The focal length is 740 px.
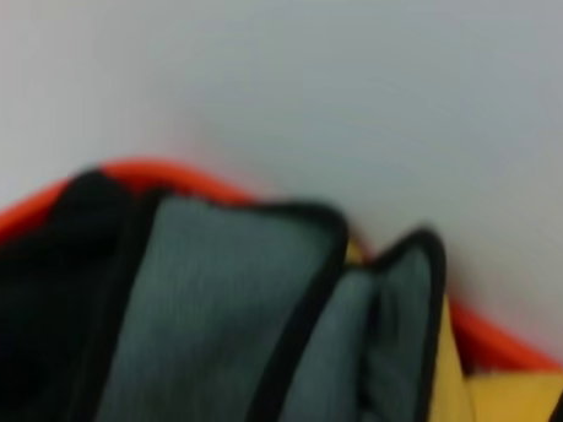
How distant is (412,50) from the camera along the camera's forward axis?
10.32 inches

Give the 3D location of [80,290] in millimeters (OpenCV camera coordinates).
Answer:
(-83, 33, 312)

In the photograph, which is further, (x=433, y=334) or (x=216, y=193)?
(x=216, y=193)

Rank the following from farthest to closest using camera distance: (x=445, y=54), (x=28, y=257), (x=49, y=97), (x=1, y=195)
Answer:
(x=1, y=195) → (x=49, y=97) → (x=28, y=257) → (x=445, y=54)

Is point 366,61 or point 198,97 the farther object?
point 198,97

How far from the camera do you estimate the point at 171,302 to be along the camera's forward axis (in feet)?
0.915

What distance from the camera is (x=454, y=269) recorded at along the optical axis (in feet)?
1.022

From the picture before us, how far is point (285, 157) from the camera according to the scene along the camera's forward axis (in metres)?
0.333

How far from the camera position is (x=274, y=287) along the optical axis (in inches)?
11.45

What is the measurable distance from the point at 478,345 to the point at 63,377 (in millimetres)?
171

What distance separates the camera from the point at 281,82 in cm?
30.8

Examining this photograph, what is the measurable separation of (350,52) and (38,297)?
160 millimetres

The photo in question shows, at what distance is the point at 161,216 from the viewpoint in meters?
0.312

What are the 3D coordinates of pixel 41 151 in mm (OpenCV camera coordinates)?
(-146, -36, 464)

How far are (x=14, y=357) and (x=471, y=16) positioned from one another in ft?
0.703

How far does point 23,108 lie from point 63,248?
14.4 centimetres

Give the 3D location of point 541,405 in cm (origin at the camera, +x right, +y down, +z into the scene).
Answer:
(9.5, 7.1, 26.8)

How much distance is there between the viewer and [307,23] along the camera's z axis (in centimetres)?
28.3

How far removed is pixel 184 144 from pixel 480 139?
16.0 cm

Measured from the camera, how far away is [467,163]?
0.276 metres

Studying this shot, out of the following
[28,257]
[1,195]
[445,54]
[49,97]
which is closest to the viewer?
[445,54]

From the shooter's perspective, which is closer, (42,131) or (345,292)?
(345,292)

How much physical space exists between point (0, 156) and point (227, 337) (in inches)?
11.31
